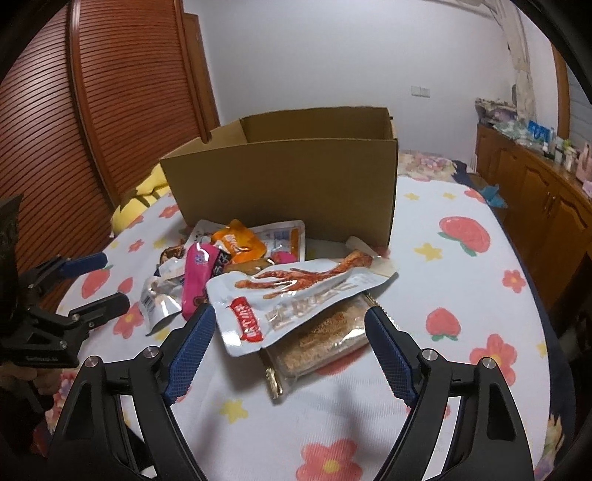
Input: Where along the depth axis is the white chicken-feet packet at (296,296), counting from the camera?
Output: Its depth is about 16.3 centimetres.
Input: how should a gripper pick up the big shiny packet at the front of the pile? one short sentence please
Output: pinch it gently by an edge and lift slowly so the packets around it don't slide.
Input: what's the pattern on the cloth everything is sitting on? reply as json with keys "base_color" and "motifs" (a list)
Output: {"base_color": "white", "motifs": ["flowers", "strawberries", "stars"]}
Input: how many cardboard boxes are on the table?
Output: just one
